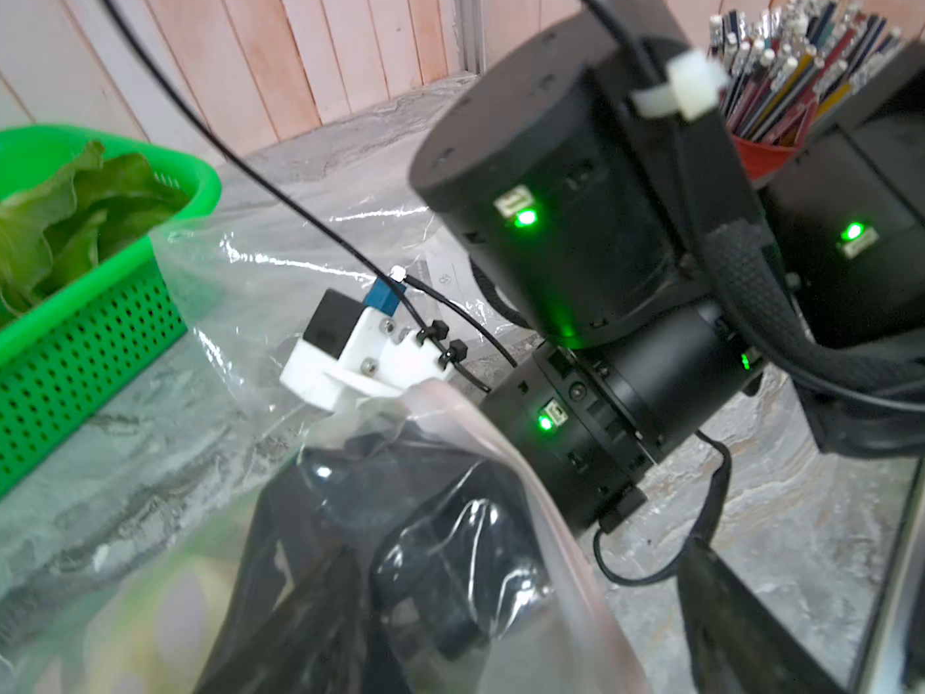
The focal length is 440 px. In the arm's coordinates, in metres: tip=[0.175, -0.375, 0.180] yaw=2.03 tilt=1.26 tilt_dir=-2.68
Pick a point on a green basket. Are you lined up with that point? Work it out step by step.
Green basket: at (16, 394)
Going straight down, the gripper lands at: (522, 682)
Error right in the image ~ -0.285 m
Error up in the image ~ 0.113 m
Image right, in the arm's axes = (cos(yaw), sin(yaw)) = (cos(2.03), sin(2.03)) = (-0.443, 0.896)
Image up, in the arm's axes = (-sin(yaw), cos(yaw)) = (-0.896, -0.443)
Move = error right * image right + error up * image up = -0.285 * (-0.443, 0.896) + 0.113 * (-0.896, -0.443) = (0.025, -0.305) m
Goal = tip + move = (0.175, -0.375) + (0.025, -0.305) = (0.200, -0.680) m
Length of the move = sqrt(0.025**2 + (-0.305)**2) = 0.306 m
Lined up (within 0.02 m)? 0.306 >= 0.02, so no
